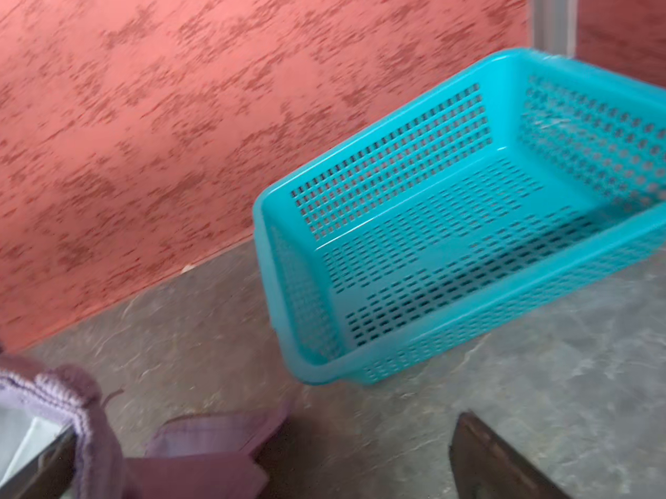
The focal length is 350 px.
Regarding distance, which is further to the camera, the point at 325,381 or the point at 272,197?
the point at 272,197

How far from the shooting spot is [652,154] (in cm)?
33.5

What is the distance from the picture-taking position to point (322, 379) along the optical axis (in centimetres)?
27.0

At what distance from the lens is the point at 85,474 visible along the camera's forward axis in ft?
0.255

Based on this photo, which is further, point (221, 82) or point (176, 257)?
point (176, 257)

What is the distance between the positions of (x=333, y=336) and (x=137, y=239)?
38.4 cm

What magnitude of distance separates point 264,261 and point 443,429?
21.5 cm

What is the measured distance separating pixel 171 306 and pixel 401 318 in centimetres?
37.0

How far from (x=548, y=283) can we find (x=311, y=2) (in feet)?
1.201

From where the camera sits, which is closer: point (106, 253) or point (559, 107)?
point (559, 107)

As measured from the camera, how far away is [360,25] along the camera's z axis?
44.4 cm

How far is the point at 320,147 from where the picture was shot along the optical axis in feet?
1.766

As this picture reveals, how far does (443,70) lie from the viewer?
0.512 m

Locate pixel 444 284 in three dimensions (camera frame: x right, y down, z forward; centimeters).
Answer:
(11.5, 3.4, 41.0)

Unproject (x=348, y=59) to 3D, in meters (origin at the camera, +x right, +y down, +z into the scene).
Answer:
(0.017, -0.231, 0.466)

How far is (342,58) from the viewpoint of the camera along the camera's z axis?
46.4cm

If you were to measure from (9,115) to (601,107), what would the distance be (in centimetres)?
65.5

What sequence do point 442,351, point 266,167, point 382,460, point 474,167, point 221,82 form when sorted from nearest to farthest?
point 382,460
point 442,351
point 221,82
point 474,167
point 266,167

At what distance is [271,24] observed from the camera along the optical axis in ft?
1.359

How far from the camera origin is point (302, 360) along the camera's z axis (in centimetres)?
28.6

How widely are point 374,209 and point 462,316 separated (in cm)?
25.2

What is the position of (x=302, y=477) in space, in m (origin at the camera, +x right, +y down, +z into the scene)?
(-0.031, 0.198, 0.337)

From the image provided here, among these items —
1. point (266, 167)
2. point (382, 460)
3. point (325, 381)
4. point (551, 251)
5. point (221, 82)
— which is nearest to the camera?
point (325, 381)
